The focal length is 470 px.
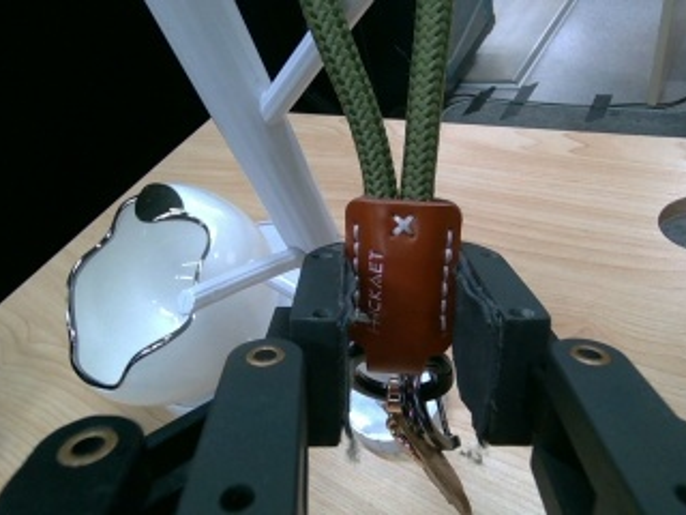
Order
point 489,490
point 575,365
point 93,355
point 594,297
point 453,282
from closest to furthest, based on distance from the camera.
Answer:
point 575,365, point 453,282, point 489,490, point 594,297, point 93,355

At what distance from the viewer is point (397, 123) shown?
1.540 ft

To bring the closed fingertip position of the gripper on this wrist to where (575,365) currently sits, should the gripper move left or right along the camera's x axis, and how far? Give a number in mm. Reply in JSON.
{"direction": "right", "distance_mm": 20}

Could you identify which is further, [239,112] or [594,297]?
[594,297]

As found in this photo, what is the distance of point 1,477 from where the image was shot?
12.81 inches

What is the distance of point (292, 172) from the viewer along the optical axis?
0.15 m

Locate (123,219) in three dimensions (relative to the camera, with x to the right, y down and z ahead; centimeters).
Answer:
(-14.4, -2.5, 31.1)

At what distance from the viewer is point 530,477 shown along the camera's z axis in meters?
0.22

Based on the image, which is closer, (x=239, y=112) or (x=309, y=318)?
(x=309, y=318)

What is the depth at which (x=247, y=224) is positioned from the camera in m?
0.28

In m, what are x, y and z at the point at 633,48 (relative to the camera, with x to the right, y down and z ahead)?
(0.977, -0.704, 1.516)

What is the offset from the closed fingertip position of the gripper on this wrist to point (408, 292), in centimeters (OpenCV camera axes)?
(-0.1, 0.0, -2.3)

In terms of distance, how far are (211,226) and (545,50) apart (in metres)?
1.81

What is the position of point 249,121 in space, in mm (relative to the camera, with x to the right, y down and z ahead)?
(-26, -38, 131)

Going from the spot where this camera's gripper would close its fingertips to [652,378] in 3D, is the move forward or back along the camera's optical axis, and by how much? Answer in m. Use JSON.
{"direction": "forward", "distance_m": 0.116}

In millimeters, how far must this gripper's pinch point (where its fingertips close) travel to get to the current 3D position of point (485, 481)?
161

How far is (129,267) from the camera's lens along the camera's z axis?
328 millimetres

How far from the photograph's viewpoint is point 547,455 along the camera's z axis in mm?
72

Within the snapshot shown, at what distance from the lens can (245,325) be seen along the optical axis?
25.7cm

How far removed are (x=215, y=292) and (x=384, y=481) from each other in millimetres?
159

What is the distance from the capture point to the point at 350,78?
86mm

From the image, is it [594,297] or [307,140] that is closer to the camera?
[594,297]

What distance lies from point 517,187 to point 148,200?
0.26 m

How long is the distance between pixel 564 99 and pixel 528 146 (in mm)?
1270

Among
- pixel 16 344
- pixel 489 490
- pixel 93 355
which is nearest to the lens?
pixel 489 490

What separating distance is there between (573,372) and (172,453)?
0.190ft

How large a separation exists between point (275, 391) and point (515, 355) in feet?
0.13
